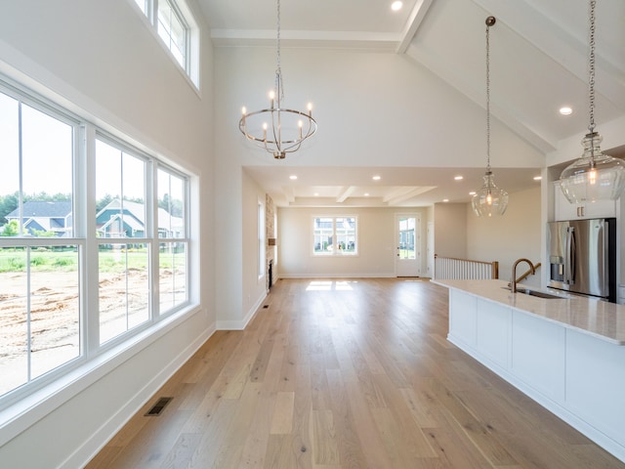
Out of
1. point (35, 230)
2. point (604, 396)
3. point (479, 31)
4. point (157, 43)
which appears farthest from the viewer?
point (479, 31)

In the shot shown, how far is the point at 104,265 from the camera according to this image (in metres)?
2.10

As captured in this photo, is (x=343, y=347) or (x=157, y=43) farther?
(x=343, y=347)

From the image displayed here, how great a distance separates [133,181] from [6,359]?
1.55 metres

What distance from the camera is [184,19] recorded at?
3447mm

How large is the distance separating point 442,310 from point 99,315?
544cm

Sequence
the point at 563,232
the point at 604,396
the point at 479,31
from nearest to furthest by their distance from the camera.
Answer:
1. the point at 604,396
2. the point at 479,31
3. the point at 563,232

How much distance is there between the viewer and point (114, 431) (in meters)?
1.97

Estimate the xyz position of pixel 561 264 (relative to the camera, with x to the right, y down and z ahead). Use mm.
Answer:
(3703, 444, 4062)

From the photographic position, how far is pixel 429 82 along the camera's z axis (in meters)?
4.27

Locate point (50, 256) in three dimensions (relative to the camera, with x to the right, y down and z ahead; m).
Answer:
(-1.59, 0.13, 1.66)

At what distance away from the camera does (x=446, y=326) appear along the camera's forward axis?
434 cm

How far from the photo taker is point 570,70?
3.04 meters

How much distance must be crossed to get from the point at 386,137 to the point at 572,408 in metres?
3.69

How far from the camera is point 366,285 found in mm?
8172

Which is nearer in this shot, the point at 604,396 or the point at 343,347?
the point at 604,396

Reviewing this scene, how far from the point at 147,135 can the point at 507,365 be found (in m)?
4.07

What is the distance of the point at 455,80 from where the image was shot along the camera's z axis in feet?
13.4

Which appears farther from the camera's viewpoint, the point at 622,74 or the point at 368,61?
the point at 368,61

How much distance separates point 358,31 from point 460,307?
415 cm

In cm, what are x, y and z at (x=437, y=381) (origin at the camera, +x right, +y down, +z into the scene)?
(123, 145, 270)

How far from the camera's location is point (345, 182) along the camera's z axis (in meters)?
5.43

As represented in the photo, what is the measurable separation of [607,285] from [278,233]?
8065mm
